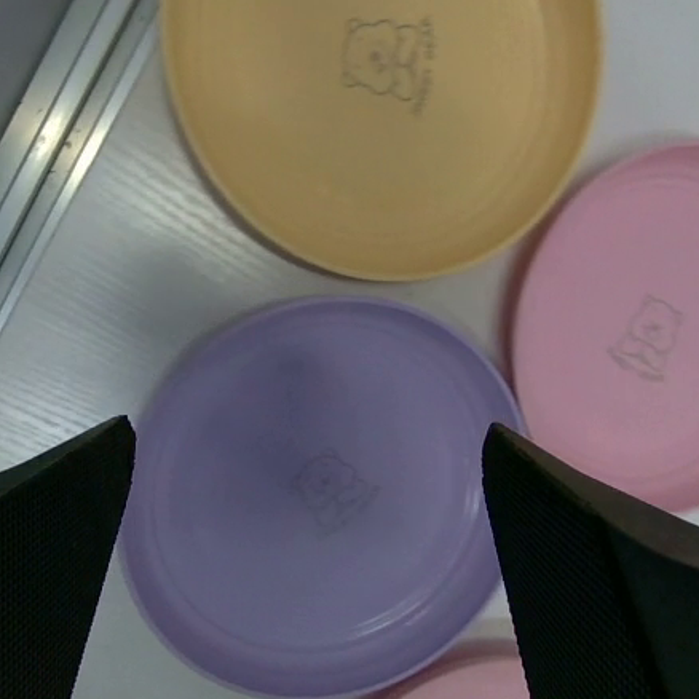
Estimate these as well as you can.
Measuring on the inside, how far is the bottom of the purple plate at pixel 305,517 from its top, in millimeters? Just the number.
14
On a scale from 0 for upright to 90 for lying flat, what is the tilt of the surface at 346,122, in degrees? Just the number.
88
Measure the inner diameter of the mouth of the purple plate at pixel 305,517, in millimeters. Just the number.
185
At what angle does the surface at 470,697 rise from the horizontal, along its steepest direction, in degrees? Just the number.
3
